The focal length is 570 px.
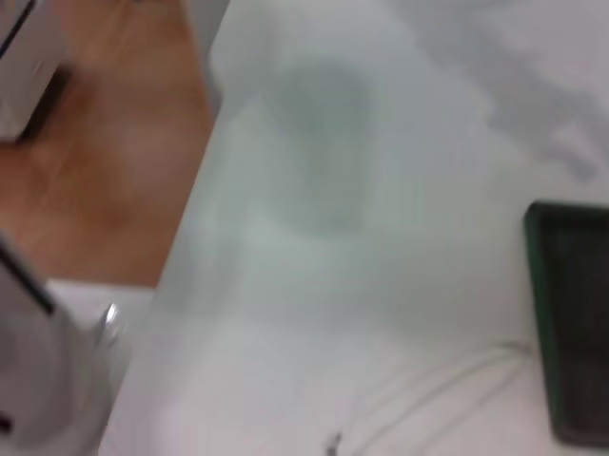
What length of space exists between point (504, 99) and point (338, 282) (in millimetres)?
238

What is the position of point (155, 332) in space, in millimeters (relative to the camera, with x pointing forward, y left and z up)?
(356, 96, -64)

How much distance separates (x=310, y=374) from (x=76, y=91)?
60.18 inches

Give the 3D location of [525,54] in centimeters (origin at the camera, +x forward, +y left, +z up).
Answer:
(53.4, -19.7, 16.1)

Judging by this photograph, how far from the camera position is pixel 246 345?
0.355 m

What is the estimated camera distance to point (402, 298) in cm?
37.9

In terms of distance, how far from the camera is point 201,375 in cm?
34.3

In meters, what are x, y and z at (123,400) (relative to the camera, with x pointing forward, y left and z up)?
(0.333, 0.107, -0.098)

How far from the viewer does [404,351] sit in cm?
35.8

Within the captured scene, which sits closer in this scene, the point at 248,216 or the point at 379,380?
the point at 379,380

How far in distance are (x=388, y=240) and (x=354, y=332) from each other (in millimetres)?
76

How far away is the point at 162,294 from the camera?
371mm

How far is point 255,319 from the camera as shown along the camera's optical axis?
0.364 metres

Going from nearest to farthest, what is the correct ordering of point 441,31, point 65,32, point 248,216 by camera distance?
point 248,216 < point 441,31 < point 65,32

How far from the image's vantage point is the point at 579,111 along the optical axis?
0.493m

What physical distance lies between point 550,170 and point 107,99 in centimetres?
143.6

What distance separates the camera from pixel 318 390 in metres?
0.341

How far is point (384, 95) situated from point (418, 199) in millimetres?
113

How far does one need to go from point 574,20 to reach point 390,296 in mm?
373

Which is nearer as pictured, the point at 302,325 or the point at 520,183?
the point at 302,325

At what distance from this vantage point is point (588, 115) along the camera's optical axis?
0.491 metres

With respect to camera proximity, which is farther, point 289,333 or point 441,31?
point 441,31

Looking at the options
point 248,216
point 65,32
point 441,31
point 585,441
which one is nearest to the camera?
point 585,441
